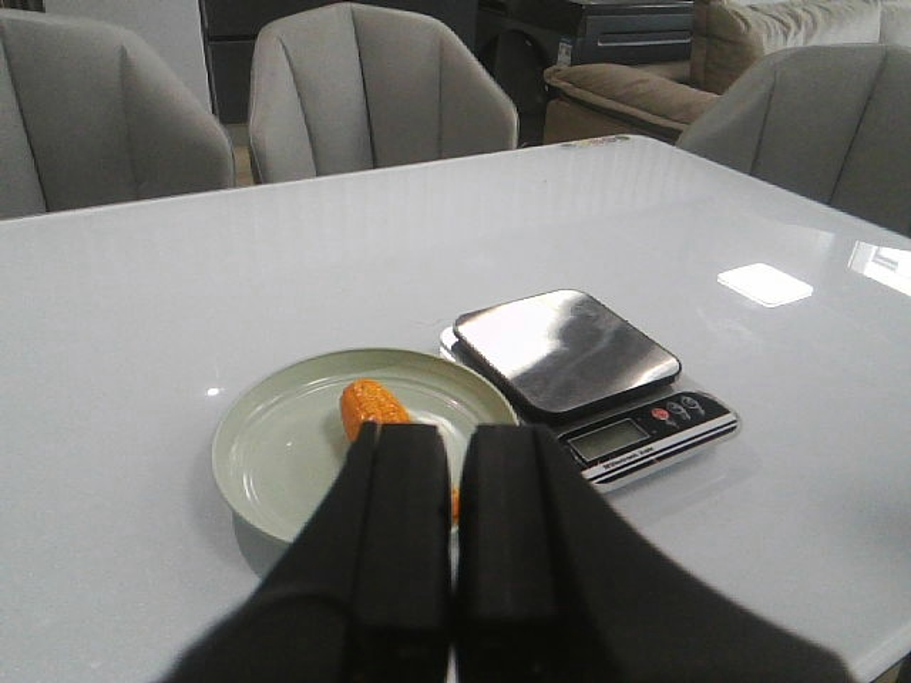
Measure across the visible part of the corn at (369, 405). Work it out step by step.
True span ≈ 3.8 cm
Opposite edges: (340, 415), (395, 397)
Span in the image = √((395 − 340)² + (415 − 397)²) = 58 px
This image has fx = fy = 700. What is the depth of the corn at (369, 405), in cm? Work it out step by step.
Depth = focal length × true span / span in the image = 700 × 3.8 / 58 = 45.9 cm
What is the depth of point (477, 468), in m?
0.10
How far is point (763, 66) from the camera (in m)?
1.12
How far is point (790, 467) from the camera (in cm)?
49.3
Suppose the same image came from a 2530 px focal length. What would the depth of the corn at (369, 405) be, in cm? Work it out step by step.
Depth = focal length × true span / span in the image = 2530 × 3.8 / 58 = 165.8 cm
